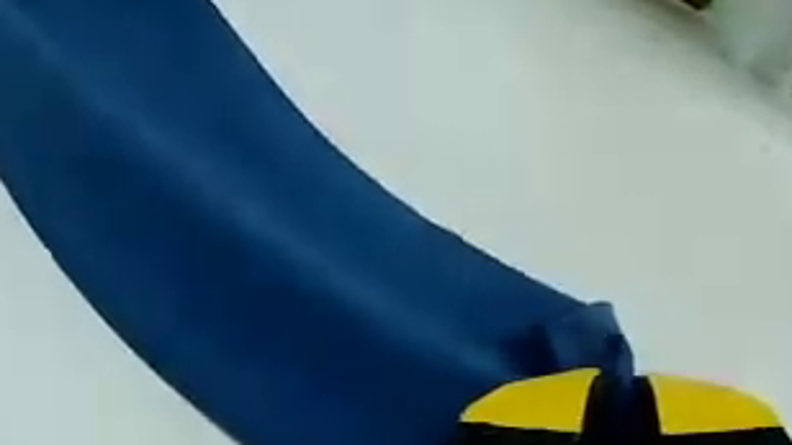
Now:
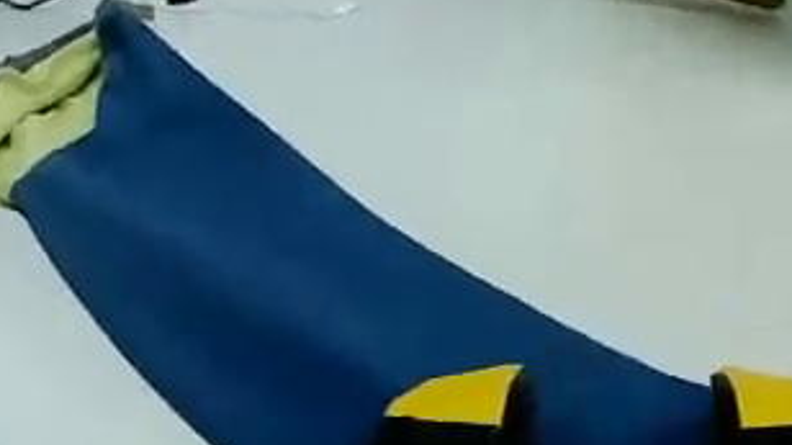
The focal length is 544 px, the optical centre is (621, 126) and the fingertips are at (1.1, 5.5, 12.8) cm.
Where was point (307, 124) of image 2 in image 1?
[246, 4]
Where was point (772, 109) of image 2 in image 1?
[692, 109]
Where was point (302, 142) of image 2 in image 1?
[243, 29]
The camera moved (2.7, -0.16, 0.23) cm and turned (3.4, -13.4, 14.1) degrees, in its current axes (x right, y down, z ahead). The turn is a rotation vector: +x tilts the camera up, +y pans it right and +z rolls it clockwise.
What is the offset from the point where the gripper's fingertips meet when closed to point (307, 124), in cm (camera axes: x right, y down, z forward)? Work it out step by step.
In image 1: (246, 4)
Lens distortion: too large to triangulate
Depth ≈ 24.1 cm
Right of the camera ≈ -15.8 cm
Down from the camera ≈ -0.1 cm
Offset = (right, down, depth) − fingertips = (-15.8, -0.1, 24.1) − (1.1, 5.5, 12.8) = (-16.9, -5.6, 11.3) cm
Between the fingers? no
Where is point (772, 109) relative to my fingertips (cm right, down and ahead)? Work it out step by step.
In image 1: (692, 109)
Lens distortion: too large to triangulate
Depth ≈ 33.8 cm
Right of the camera ≈ 9.6 cm
Down from the camera ≈ -1.1 cm
Offset = (right, down, depth) − fingertips = (9.6, -1.1, 33.8) − (1.1, 5.5, 12.8) = (8.5, -6.6, 21.0) cm
Between the fingers? no
